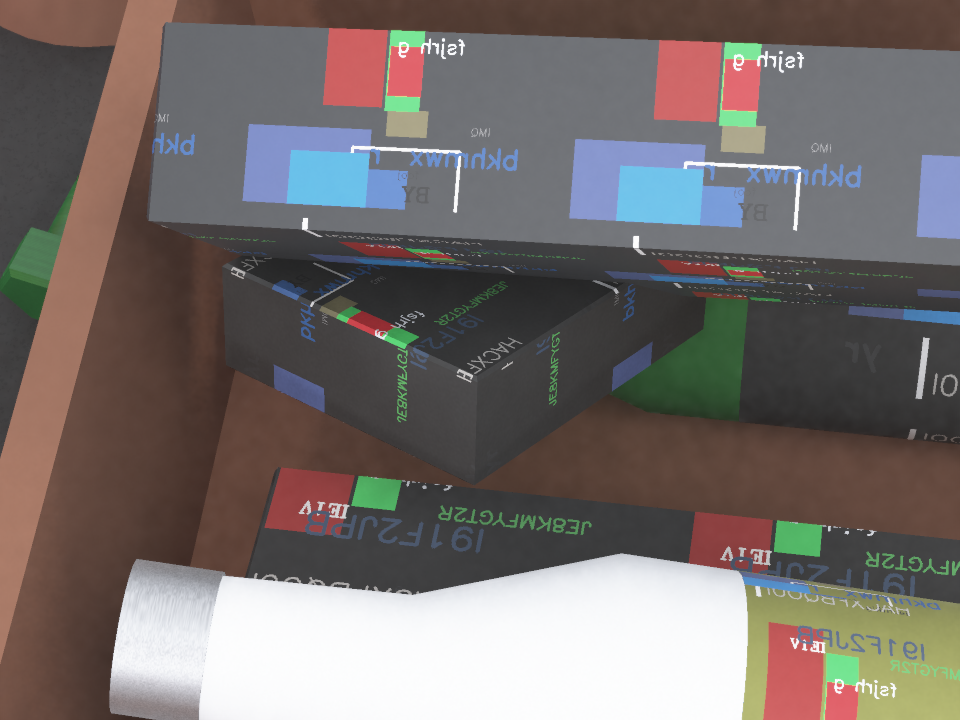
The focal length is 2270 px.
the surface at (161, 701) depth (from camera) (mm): 428
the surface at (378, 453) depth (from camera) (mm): 590
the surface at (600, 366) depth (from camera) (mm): 497
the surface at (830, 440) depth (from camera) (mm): 582
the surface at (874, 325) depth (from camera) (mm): 535
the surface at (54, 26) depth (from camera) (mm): 658
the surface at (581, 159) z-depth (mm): 425
